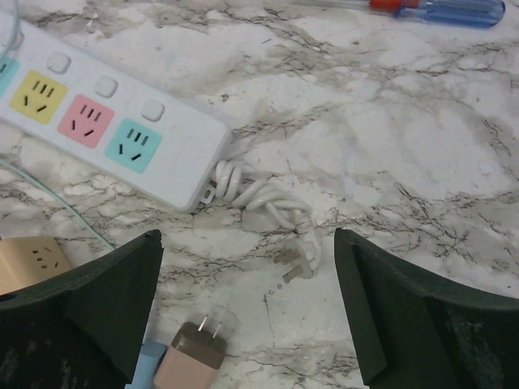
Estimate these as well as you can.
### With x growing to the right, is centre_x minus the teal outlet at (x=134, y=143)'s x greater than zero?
Yes.

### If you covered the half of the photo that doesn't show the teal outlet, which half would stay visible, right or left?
Left.

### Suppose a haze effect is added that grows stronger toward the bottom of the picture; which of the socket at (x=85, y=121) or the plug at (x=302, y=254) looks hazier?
The plug.

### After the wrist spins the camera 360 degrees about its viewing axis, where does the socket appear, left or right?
Left.

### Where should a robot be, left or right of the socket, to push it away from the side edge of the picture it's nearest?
Left.

